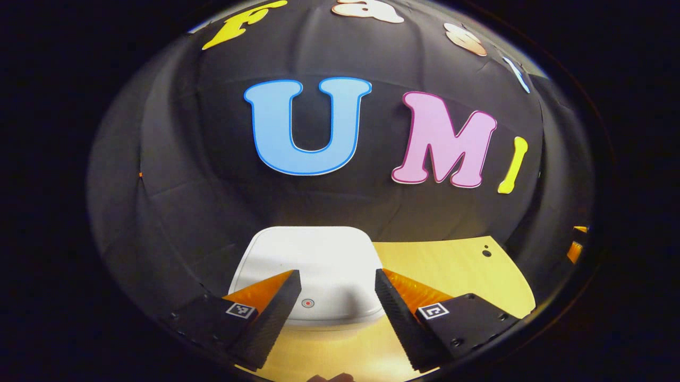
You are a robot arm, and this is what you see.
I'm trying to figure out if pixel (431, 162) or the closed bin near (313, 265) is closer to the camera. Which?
the closed bin near (313, 265)
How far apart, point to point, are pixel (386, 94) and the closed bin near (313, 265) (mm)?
447 mm
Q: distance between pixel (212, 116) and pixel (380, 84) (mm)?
471 mm
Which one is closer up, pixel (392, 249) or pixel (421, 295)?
pixel (421, 295)
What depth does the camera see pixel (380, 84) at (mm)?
325 mm
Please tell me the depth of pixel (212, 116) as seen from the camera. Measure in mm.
334 mm
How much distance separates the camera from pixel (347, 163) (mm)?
444 mm
